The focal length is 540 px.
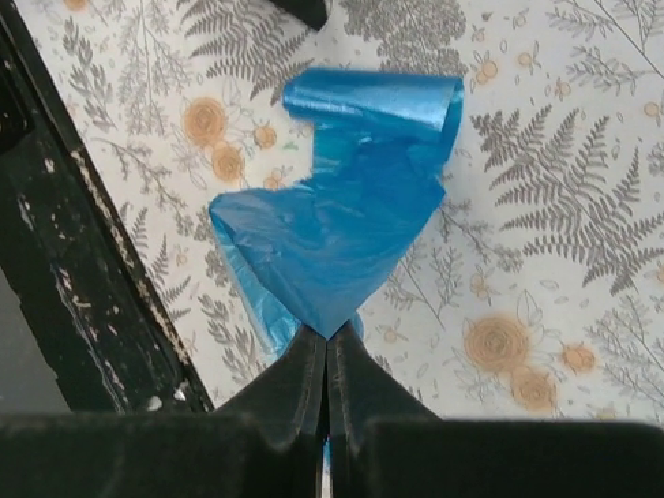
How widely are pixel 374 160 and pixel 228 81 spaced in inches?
5.79

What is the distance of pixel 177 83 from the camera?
45.2 cm

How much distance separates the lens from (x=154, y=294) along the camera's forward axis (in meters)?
0.48

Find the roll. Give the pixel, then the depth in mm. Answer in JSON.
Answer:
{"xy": [374, 105], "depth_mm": 378}

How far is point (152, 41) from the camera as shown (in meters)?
0.46

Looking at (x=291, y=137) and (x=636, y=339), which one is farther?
(x=291, y=137)

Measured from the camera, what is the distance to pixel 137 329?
482 mm

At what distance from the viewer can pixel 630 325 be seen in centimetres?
36.0

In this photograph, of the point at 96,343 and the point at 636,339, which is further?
the point at 96,343

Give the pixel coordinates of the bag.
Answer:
(340,213)

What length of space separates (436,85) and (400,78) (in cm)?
2.7

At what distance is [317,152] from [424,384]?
0.19 metres

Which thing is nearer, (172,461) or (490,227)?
(172,461)

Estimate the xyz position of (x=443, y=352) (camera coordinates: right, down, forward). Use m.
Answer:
(0.083, 0.077, 0.399)

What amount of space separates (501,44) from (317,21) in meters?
0.14

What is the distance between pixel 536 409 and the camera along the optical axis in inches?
15.02

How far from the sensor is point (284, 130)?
426 millimetres

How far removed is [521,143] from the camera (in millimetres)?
375

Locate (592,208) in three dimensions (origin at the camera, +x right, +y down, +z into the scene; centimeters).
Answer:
(17.8, -2.8, 36.4)
